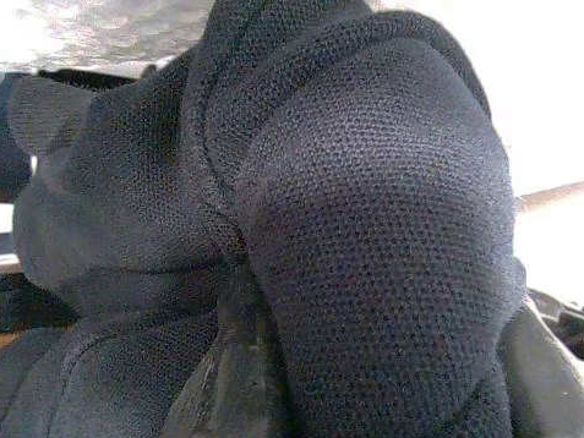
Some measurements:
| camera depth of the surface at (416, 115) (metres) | 0.061 |
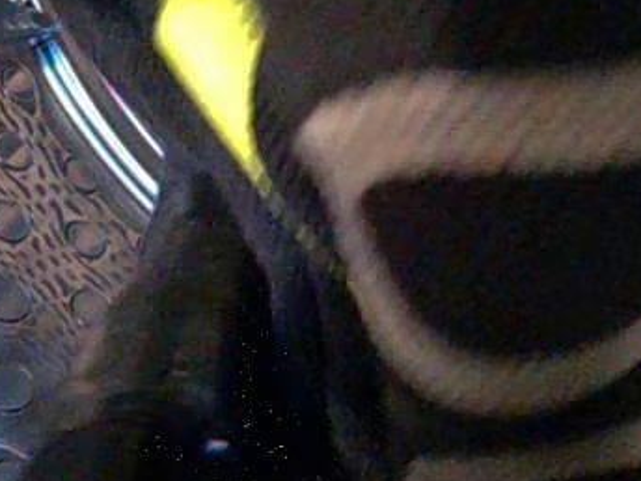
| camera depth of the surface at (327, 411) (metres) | 0.063 |
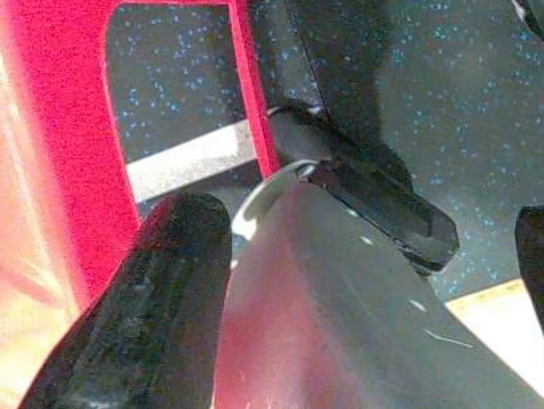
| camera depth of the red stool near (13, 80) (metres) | 0.187 |
